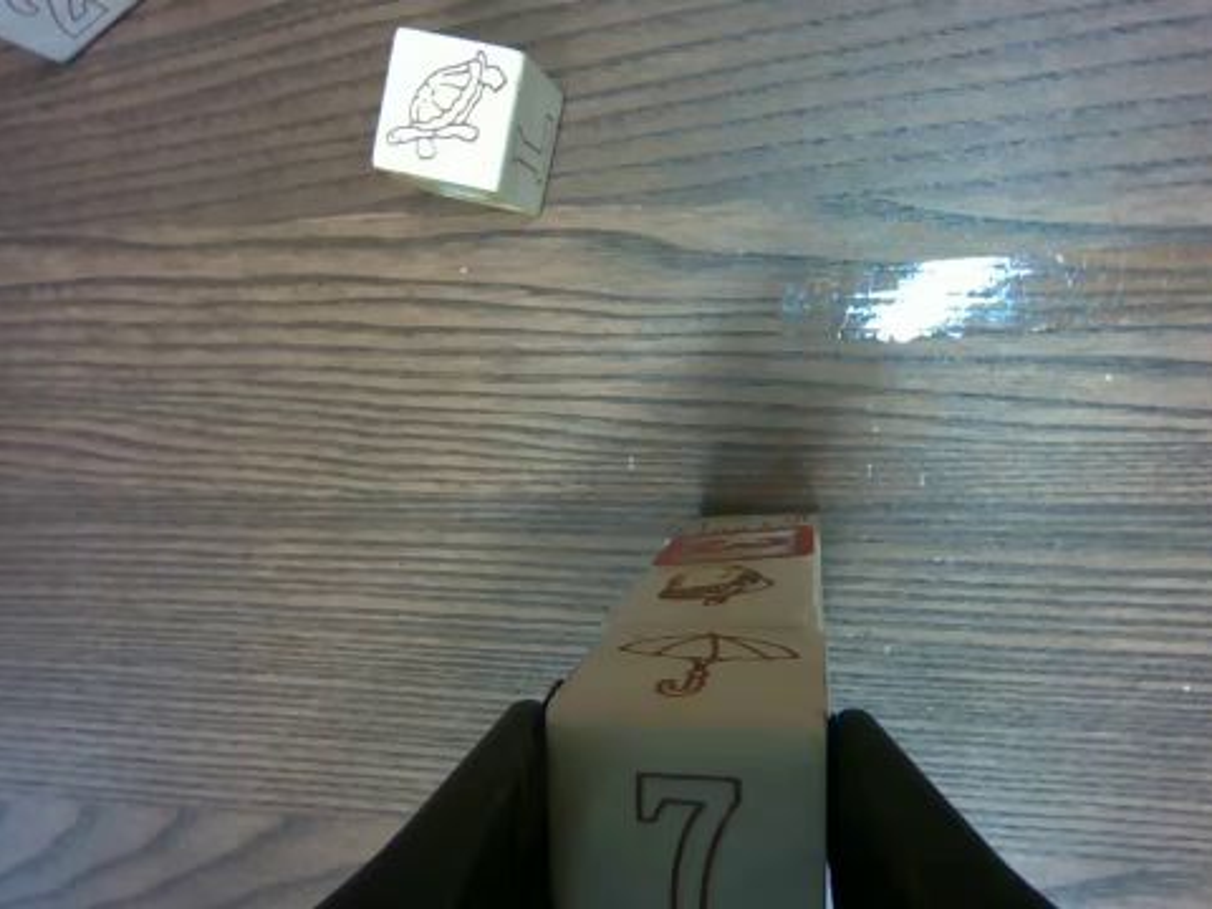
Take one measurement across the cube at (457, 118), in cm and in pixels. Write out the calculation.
True size ≈ 3.9 cm
Opposite edges: (381, 103), (554, 137)
Apparent size = √((554 − 381)² + (137 − 103)²) = 176 px
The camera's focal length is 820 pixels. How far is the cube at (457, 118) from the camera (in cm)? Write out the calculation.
Depth = focal length × true size ÷ apparent size = 820 × 3.9 ÷ 176 = 18.2 cm
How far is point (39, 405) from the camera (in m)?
0.229
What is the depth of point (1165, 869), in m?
0.200
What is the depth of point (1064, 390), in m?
0.194
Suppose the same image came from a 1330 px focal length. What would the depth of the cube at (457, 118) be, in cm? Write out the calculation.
Depth = focal length × true size ÷ apparent size = 1330 × 3.9 ÷ 176 = 29.5 cm
